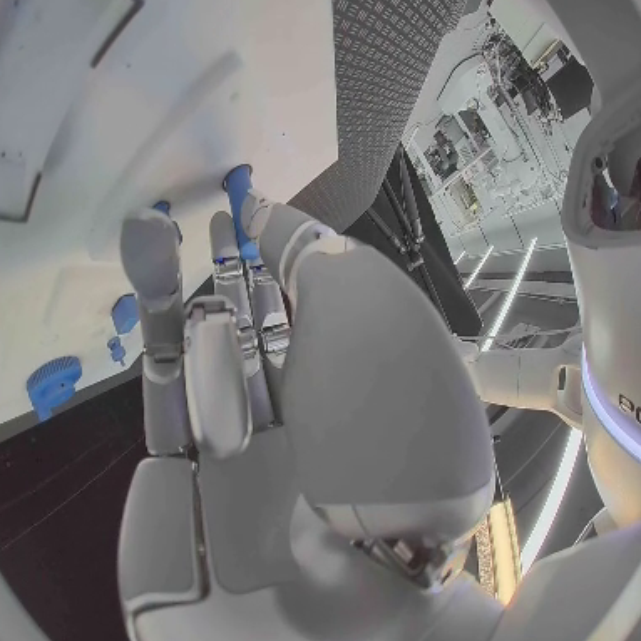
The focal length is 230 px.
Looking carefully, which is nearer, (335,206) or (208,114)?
(208,114)

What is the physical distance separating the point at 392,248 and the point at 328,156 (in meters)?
0.534

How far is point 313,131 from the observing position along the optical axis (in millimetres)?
144

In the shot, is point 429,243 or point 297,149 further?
point 429,243

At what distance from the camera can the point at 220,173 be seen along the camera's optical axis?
0.112 meters

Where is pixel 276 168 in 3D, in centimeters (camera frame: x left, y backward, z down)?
(3.3, -15.3, -9.2)

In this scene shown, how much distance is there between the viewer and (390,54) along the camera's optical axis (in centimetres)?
11.0

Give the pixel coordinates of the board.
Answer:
(173,24)

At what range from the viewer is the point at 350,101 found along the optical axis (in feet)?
0.457

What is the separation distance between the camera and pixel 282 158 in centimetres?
14.6

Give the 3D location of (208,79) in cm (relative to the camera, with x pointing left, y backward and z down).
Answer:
(4.5, -6.2, -7.5)

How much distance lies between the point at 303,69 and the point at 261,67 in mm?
26

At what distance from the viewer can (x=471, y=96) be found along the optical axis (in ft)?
4.924

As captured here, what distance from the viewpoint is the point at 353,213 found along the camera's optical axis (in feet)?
1.647

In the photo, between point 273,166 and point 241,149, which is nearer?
point 241,149

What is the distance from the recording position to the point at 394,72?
5.10 inches

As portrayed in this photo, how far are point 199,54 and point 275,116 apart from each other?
0.061 m
